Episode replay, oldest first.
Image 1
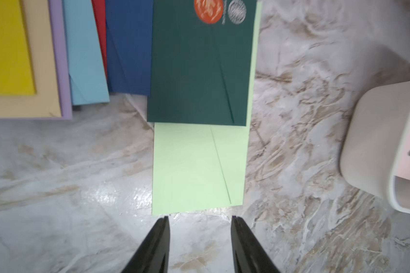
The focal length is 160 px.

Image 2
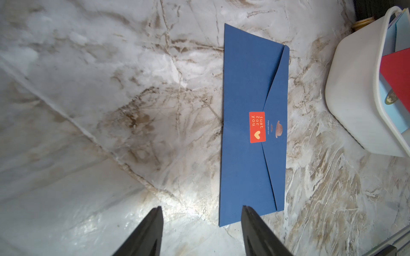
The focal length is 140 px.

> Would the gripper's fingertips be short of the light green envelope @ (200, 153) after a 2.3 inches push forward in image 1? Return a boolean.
True
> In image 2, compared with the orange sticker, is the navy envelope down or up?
Up.
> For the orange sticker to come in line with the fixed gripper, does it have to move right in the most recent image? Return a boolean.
False
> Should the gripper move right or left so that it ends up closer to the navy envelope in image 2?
Right.
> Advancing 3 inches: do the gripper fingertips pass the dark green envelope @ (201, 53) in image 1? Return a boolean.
False
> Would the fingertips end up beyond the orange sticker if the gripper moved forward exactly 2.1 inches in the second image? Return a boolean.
False
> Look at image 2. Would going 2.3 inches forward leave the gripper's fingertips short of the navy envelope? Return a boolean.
True
